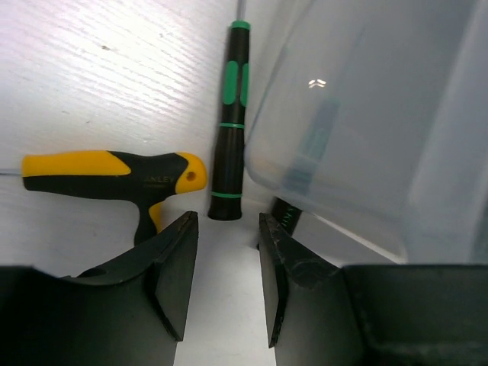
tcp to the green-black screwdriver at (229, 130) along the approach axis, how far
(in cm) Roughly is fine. 3 cm
